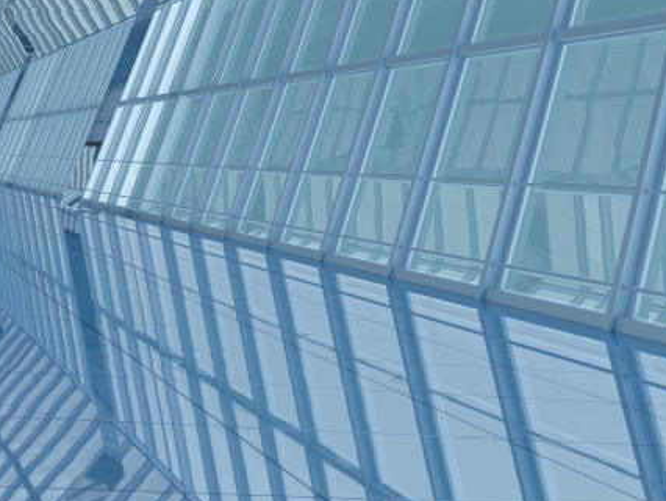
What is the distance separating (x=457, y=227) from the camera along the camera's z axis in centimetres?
3483

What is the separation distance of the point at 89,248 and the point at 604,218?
2624 cm

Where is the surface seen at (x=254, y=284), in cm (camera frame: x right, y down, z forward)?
(-63, 26, 1146)

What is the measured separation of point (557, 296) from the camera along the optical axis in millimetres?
37406

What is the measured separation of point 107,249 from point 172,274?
9.18 ft

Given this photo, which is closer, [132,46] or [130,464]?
[130,464]

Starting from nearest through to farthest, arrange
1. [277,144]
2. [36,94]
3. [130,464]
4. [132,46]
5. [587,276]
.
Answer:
[130,464] < [132,46] < [277,144] < [587,276] < [36,94]

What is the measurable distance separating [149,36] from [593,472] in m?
21.7

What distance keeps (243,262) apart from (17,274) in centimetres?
430

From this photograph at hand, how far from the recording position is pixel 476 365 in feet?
24.3

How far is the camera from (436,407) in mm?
5855

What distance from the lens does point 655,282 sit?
1577 inches

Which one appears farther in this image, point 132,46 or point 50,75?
point 50,75

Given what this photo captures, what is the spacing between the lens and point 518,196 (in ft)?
40.1

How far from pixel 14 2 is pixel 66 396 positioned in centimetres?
2179

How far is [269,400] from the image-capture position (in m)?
5.61

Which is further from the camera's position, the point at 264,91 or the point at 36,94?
the point at 36,94

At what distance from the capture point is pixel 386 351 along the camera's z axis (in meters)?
7.63

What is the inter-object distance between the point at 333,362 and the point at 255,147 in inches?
510

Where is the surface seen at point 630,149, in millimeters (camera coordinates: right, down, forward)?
(8277, -2794, 39515)

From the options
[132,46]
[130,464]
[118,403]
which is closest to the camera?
[130,464]

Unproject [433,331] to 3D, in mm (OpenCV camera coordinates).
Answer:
(603, 442, 8985)

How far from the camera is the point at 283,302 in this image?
32.7ft
